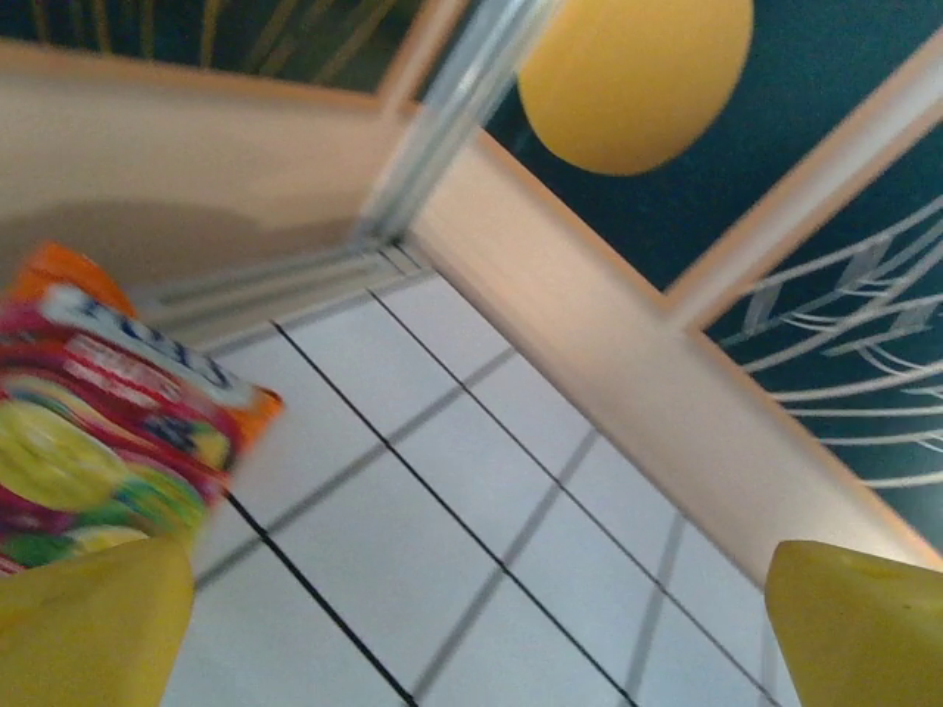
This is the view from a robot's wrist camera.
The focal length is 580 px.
the snack packet located at (89, 426) depth value: 22.1 centimeters
the snack packet located at (89, 426) left/right of gripper: left
